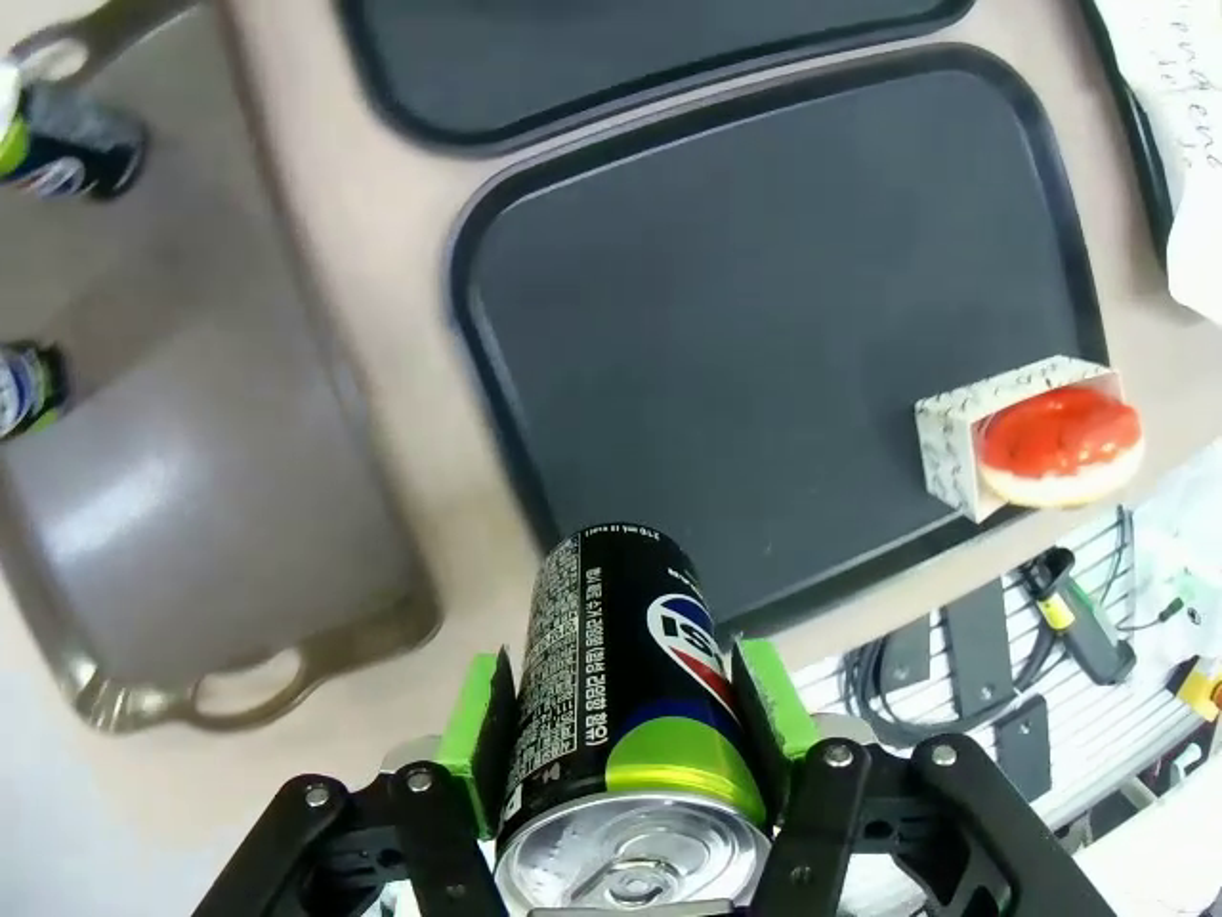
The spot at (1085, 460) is 9.1 cm above the table.
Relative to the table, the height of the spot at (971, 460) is 5.3 cm.
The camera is 33.2 cm above the table.
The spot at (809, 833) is 27.2 cm above the table.
